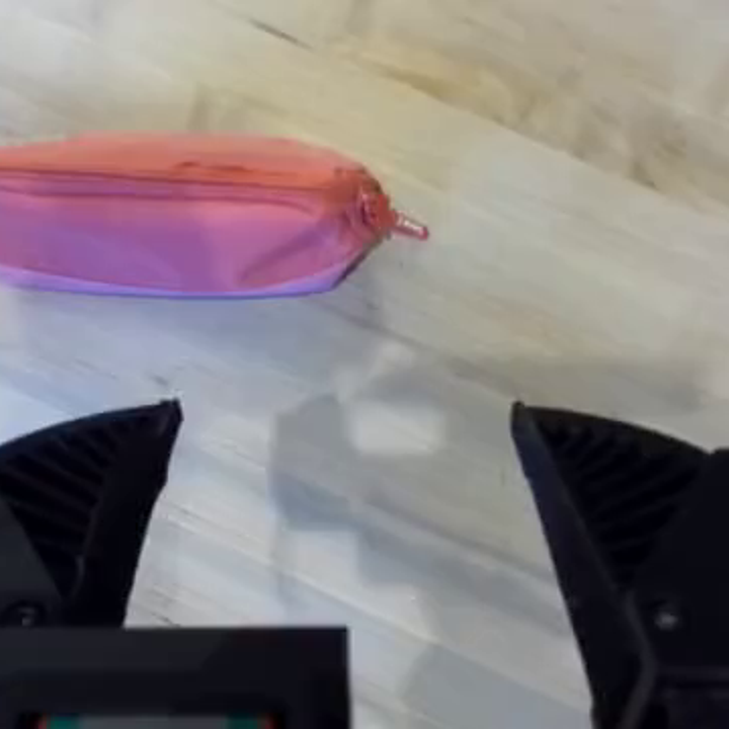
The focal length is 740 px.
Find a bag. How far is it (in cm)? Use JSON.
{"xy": [148, 213], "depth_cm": 34.4}
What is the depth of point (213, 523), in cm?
42.6
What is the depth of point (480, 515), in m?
0.419
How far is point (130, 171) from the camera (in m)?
0.341
